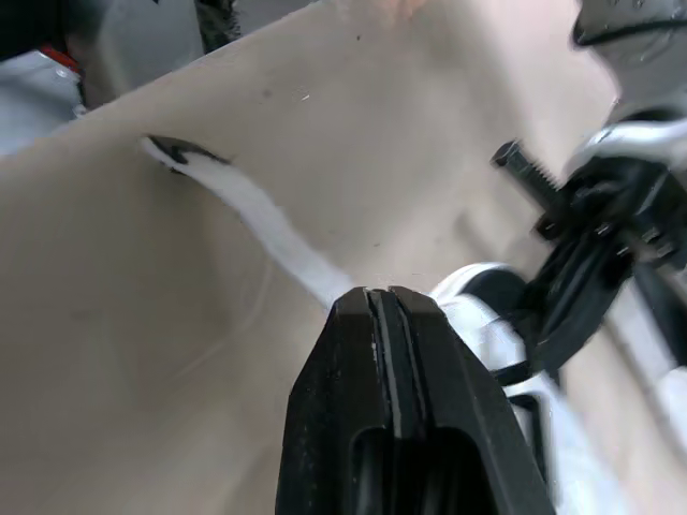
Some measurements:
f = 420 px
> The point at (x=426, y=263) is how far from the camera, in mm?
~194 mm
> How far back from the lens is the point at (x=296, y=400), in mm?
~65 mm
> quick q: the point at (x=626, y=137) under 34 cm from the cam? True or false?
True
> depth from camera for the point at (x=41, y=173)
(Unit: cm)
~10.1 cm
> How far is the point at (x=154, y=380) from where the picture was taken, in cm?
~10.7 cm
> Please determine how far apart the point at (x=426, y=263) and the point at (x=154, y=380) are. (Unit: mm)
~126 mm
